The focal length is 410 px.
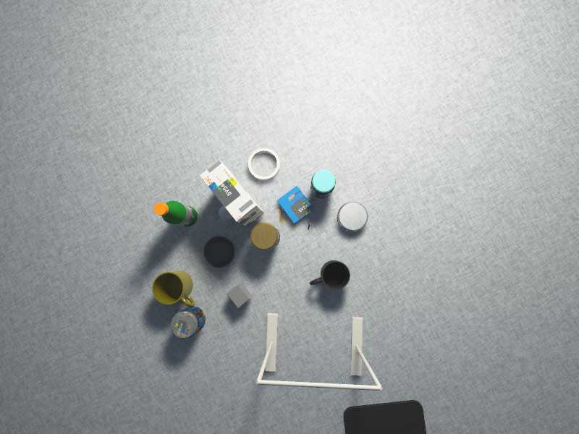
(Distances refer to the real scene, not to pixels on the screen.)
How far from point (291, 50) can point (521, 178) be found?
770 millimetres

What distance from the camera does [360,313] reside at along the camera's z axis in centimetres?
115.4

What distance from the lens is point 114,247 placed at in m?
1.191

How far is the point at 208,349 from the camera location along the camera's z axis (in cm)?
115.9

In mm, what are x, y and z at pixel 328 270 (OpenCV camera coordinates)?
(113, 152, 1162)

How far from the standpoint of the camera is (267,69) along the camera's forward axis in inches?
48.00

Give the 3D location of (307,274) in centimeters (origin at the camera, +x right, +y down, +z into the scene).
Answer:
(5.1, 16.5, 116.7)

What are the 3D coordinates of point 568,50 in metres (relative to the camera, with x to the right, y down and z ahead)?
(0.820, -0.490, 1.194)

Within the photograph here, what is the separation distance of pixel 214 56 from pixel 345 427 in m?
1.137

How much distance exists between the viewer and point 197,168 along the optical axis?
1202 mm

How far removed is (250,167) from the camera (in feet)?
3.847

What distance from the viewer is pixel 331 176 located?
1.064 meters

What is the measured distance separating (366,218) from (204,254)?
0.469 m

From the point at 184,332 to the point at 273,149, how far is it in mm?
568

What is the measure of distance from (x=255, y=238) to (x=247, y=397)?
460 mm

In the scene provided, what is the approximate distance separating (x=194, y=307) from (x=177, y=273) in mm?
113

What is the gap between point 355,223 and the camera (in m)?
1.139

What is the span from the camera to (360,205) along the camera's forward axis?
3.750 feet
